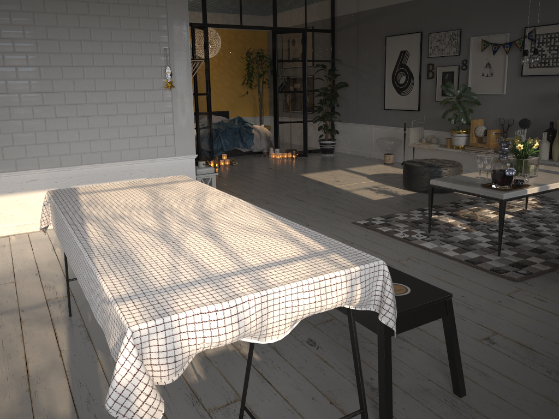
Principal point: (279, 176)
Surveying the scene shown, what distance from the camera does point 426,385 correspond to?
7.11 ft

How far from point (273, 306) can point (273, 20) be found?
8040 mm

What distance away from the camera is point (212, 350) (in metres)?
2.50

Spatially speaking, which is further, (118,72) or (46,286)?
(118,72)

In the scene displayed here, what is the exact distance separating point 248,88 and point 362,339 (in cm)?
959

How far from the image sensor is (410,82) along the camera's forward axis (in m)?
7.86

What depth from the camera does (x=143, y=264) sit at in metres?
1.55

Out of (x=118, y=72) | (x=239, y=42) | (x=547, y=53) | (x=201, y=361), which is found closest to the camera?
(x=201, y=361)

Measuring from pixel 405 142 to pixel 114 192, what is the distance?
6321mm

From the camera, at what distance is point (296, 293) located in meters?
1.38

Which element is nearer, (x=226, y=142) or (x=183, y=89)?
(x=183, y=89)

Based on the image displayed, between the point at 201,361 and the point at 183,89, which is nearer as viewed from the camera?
the point at 201,361

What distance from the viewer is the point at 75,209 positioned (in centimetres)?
228

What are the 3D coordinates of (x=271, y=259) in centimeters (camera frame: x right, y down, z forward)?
(-3, 27, 157)

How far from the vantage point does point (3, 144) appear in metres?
4.41

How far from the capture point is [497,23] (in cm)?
645

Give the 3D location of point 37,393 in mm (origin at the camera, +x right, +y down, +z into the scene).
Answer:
(-1086, 975, 2172)

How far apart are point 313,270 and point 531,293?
88.8 inches

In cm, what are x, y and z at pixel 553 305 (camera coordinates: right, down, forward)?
(166, 78, 292)

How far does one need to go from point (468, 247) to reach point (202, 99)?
532 centimetres

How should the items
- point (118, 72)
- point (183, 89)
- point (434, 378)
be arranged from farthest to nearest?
point (183, 89) > point (118, 72) > point (434, 378)

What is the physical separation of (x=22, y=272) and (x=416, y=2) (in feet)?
21.9

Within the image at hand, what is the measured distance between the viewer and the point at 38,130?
454 cm
